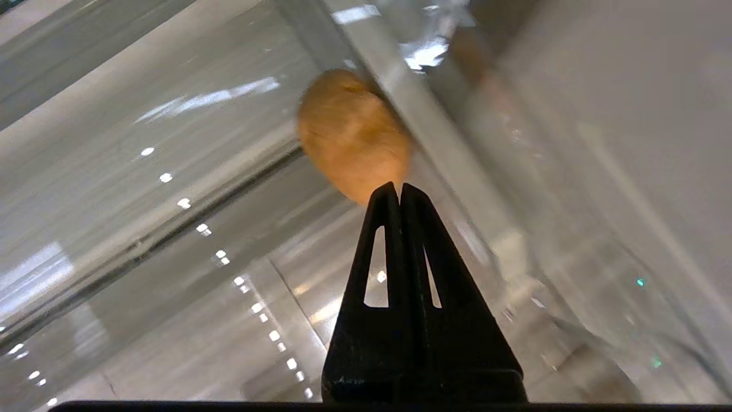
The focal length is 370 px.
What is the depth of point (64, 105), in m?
0.263
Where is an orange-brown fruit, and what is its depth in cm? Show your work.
Pixel: (354, 139)
Opposite edges: (319, 169), (386, 107)
Size in the image = sqrt((386 - 319)^2 + (169 - 107)^2) = 91 px
Physical size ≈ 5.2 cm
Depth = focal length * physical size / size in the image = 370 * 5.2 / 91 = 21.1 cm
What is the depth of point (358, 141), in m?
0.202
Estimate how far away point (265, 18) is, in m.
0.269
